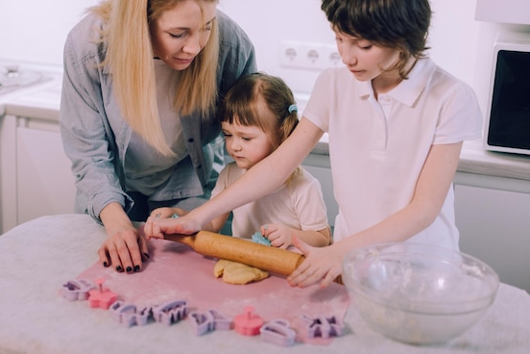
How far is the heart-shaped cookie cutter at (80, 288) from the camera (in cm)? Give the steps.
Edge pixels: (60, 288), (95, 287)
True size across the line of sight ~ 5.6 cm
Size in pixels = sqrt((95 - 60)**2 + (288 - 287)**2) = 35 px
Focal length ~ 700 px
Distance = focal length * true size / size in pixels = 700 * 5.6 / 35 = 112.0 cm
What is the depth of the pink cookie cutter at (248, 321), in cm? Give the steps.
Edge pixels: (239, 314), (258, 334)
True size across the line of sight ~ 4.1 cm
Size in pixels = sqrt((258 - 239)**2 + (334 - 314)**2) = 28 px
Distance = focal length * true size / size in pixels = 700 * 4.1 / 28 = 102.5 cm
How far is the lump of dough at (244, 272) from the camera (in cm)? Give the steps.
Edge pixels: (214, 265), (265, 278)
True size across the line of sight ~ 9.0 cm
Size in pixels = sqrt((265 - 214)**2 + (278 - 265)**2) = 53 px
Distance = focal length * true size / size in pixels = 700 * 9.0 / 53 = 118.9 cm
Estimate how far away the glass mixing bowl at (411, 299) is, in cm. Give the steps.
Edge pixels: (342, 275), (495, 298)
True size across the line of sight ~ 24.1 cm
Size in pixels = sqrt((495 - 342)**2 + (298 - 275)**2) = 155 px
Distance = focal length * true size / size in pixels = 700 * 24.1 / 155 = 108.8 cm
